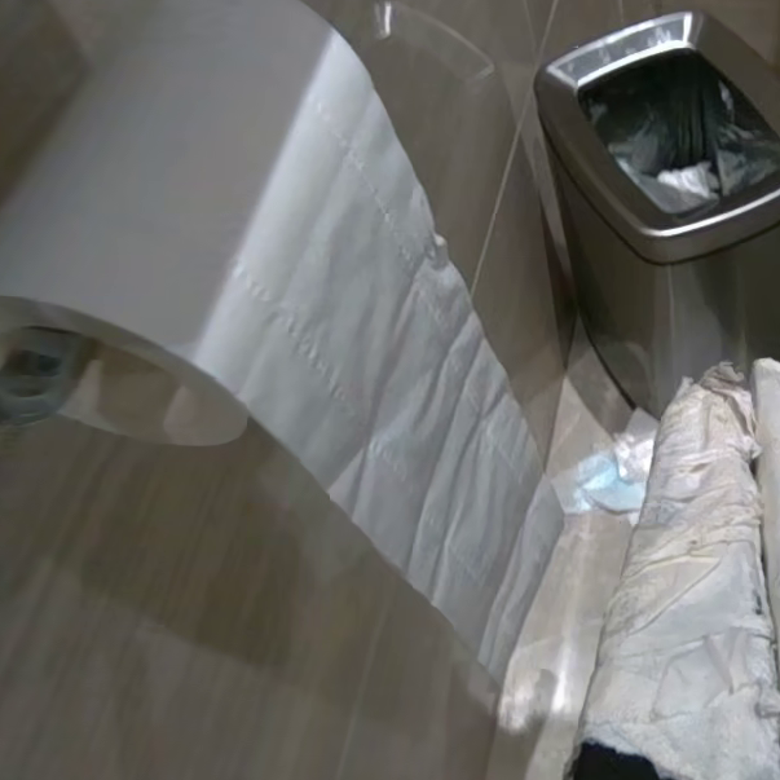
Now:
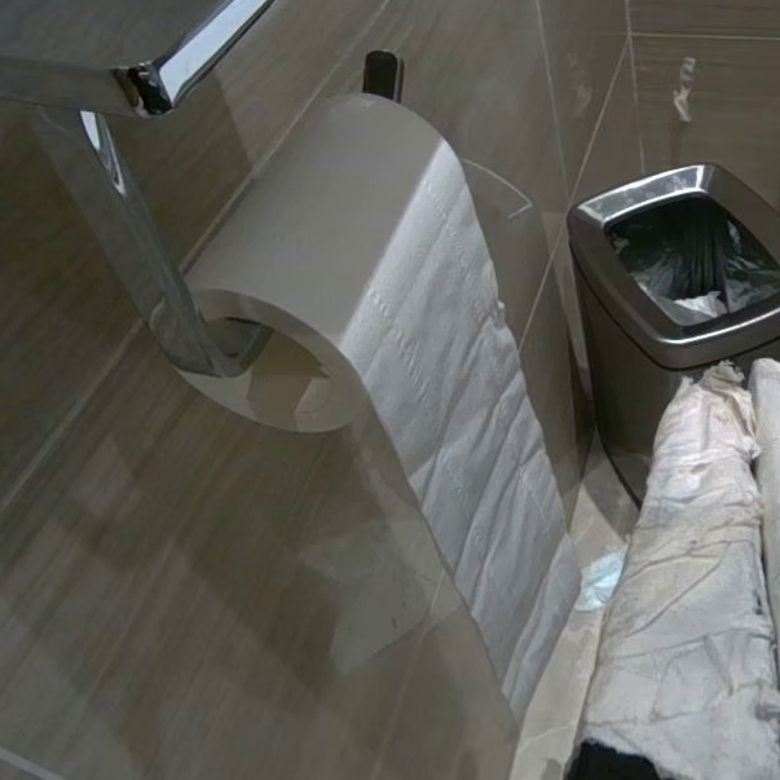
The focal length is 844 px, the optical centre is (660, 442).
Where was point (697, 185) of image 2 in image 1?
[684, 39]
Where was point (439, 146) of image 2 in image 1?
[329, 45]
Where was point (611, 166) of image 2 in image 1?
[584, 7]
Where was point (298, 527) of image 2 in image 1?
[222, 503]
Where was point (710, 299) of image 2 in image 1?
[701, 171]
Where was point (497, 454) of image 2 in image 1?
[450, 419]
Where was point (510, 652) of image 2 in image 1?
[482, 621]
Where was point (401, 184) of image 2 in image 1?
[275, 107]
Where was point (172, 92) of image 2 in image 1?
out of view
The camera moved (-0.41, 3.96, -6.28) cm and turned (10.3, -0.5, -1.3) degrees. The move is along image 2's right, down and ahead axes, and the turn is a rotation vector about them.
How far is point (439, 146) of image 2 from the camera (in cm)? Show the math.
Match in image 1: (329, 45)
Lens distortion: small
Corrected for the turn = (329, 45) rotated by (-10.3, 0.5, 1.3) degrees = (365, 212)
Disparity in x = 365 − 439 = -74 px
Pixels from centre = 365 − 660 = -295 px
Depth = (focal length × move right − pixels from centre × move ahead) ÷ disparity = (844 × (-0.41) − (-295) × (-6.28)) ÷ (-74) = (-346.04 − 1852.6) ÷ (-74) = -2198.64 ÷ (-74) = 29.7 cm
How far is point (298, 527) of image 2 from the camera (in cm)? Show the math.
Match in image 1: (222, 503)
Lens distortion: small
Corrected for the turn = (222, 503) rotated by (-10.3, 0.5, 1.3) degrees = (216, 648)
Disparity in y = 648 − 527 = 121 px
Pixels from centre = 648 − 442 = 206 px
Depth = (focal length × move down − pixels from centre × move ahead) ÷ disparity = (844 × 3.96 − 206 × (-6.28)) ÷ 121 = (3342.24 − (-1293.68)) ÷ 121 = 4635.92 ÷ 121 = 38.3 cm
